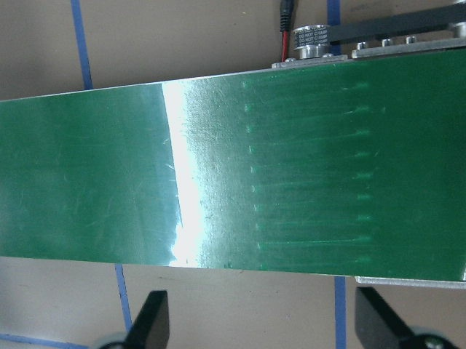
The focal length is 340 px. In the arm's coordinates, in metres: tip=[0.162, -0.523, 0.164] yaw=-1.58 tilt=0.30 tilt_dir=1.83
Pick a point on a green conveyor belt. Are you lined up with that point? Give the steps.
Green conveyor belt: pixel (322, 169)
Spot straight below the gripper: (288, 232)
Offset right in the picture ≈ 0.025 m
Offset up in the picture ≈ 0.049 m
Picture right, in the arm's axes = (cos(yaw), sin(yaw)) = (cos(-1.58), sin(-1.58)) = (-0.009, -1.000)
Picture up, in the arm's axes = (-sin(yaw), cos(yaw)) = (1.000, -0.009)
Move = offset right * picture right + offset up * picture up = 0.025 * (-0.009, -1.000) + 0.049 * (1.000, -0.009) = (0.049, -0.025) m
Target = tip + move = (0.162, -0.523) + (0.049, -0.025) = (0.211, -0.548) m
Length of the move = sqrt(0.049^2 + (-0.025)^2) = 0.055 m
Lined up (within 0.02 m)? 0.055 >= 0.02, so no
